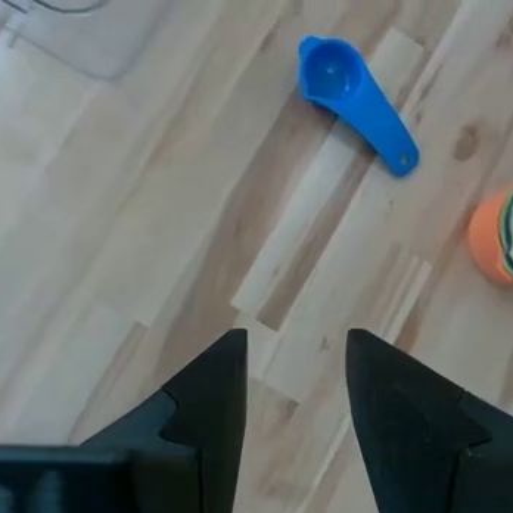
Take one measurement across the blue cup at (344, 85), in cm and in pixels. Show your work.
Actual size ≈ 12.8 cm
Edges: (299, 47), (418, 148)
Apparent size = √((418 - 299)² + (148 - 47)²) = 156 px
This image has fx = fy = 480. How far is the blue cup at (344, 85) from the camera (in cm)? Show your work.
Depth = focal length × actual size / apparent size = 480 × 12.8 / 156 = 39.4 cm
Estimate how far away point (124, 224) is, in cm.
37.6
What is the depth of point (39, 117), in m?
0.376
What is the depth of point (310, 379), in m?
0.381
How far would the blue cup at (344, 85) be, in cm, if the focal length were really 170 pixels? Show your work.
Depth = focal length × actual size / apparent size = 170 × 12.8 / 156 = 13.9 cm
